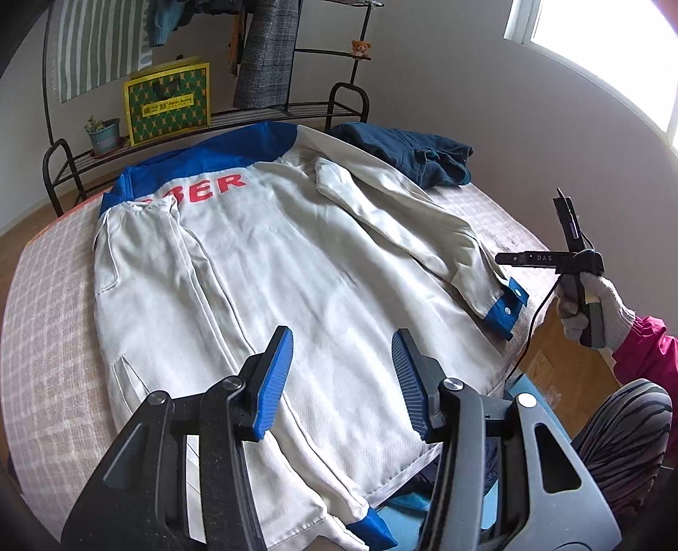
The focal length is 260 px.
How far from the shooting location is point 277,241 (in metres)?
0.352

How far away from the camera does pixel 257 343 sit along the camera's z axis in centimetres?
25.4

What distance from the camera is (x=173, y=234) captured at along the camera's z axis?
0.275 meters

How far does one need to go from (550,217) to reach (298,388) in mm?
1242

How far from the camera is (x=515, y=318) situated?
0.302m

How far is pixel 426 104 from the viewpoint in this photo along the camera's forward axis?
122.7 cm

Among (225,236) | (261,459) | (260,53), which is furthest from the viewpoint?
(260,53)

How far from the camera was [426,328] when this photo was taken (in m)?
0.277

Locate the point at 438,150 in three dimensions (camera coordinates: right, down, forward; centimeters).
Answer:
(24.9, -29.4, 57.0)

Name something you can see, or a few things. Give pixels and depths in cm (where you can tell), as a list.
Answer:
- yellow-green bag (168, 102): 64.7 cm
- plant pot (104, 136)
- black clothes rack (339, 102): 130.6 cm
- white jacket (297, 263): 33.2 cm

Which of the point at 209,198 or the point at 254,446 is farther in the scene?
the point at 209,198

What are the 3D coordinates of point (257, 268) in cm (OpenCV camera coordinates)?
(-10.1, 0.0, 31.8)

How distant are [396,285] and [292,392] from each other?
0.170 metres

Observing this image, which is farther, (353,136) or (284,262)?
(353,136)

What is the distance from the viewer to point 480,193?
61.7 centimetres

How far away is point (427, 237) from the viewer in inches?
15.54

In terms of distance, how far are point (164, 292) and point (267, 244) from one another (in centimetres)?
15.3

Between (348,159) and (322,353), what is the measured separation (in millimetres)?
350
